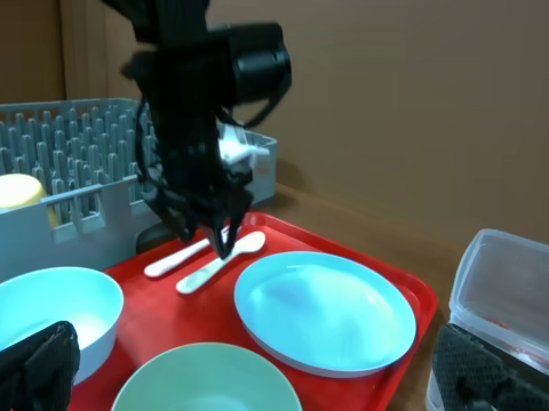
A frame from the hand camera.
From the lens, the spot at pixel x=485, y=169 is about 54 centimetres away.
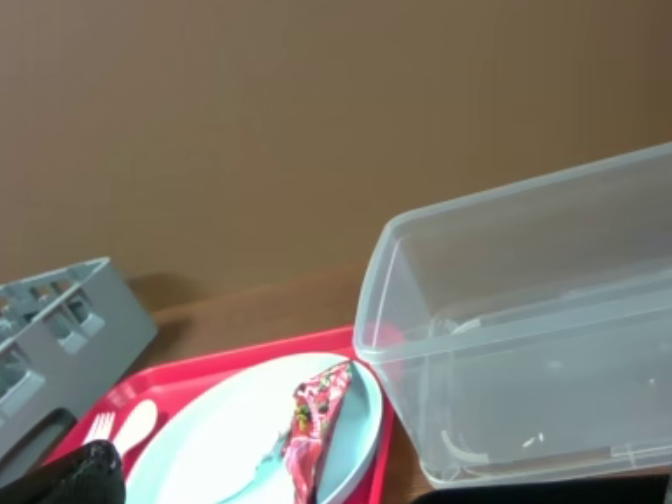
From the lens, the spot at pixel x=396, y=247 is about 41 centimetres away.
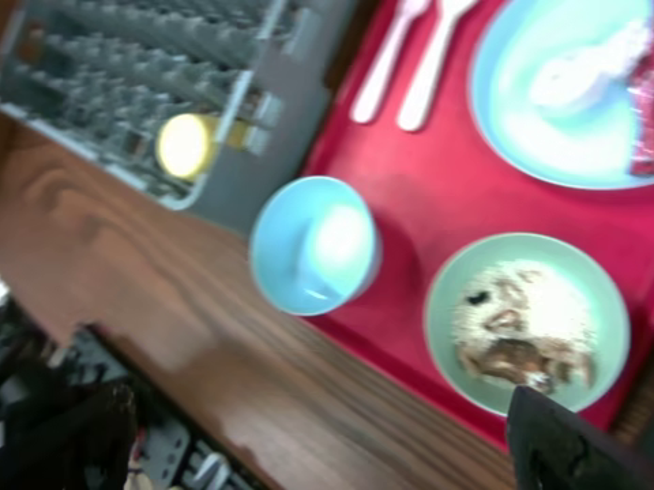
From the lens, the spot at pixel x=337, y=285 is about 40 centimetres away.
